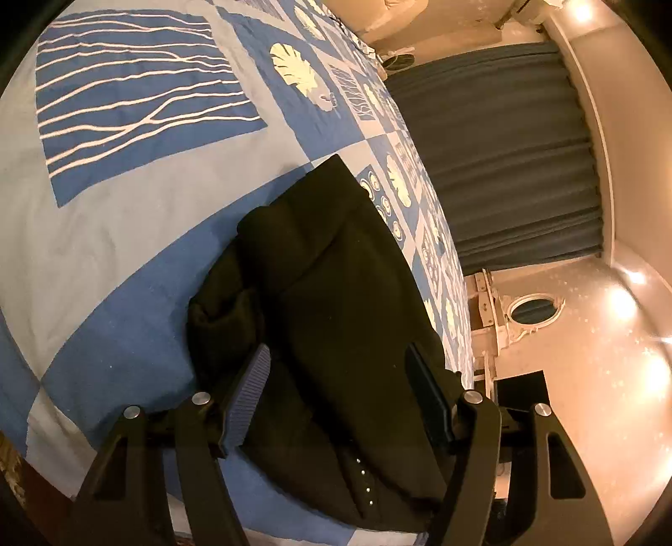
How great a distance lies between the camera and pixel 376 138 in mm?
494

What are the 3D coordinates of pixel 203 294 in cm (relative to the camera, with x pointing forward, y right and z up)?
(10.4, -5.9, -0.5)

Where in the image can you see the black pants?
[332,303]

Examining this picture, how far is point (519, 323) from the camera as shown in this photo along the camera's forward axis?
2557 mm

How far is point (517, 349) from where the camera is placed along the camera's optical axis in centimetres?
232.0

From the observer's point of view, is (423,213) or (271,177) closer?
(271,177)

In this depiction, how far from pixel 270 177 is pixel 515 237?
3.595m

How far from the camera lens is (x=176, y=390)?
0.277ft

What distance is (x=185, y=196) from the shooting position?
107mm

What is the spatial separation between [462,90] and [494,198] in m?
1.349

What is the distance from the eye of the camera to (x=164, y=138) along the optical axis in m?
0.096

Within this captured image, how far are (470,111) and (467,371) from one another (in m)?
2.709

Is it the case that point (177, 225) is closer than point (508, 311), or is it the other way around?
point (177, 225)

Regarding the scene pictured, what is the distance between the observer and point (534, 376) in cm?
176.1

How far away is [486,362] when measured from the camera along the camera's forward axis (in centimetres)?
212.6

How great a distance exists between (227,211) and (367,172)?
0.292 m

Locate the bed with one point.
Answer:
[105,235]

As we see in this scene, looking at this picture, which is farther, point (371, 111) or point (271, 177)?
point (371, 111)

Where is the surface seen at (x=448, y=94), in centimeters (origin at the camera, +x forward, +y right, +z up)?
(207.8, 122.3, 206.0)
